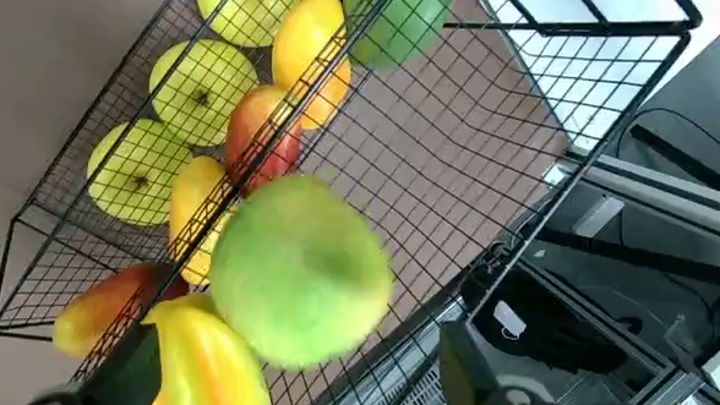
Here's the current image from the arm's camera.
Along the camera's viewing axis, the green apple @ (250, 16) is 452 millimeters out.
Compared with the jaws, the green apple @ (250, 16) is off to the left.
In the gripper frame, the green apple @ (250, 16)'s up/down displacement from the approach line is 155 millimeters up.
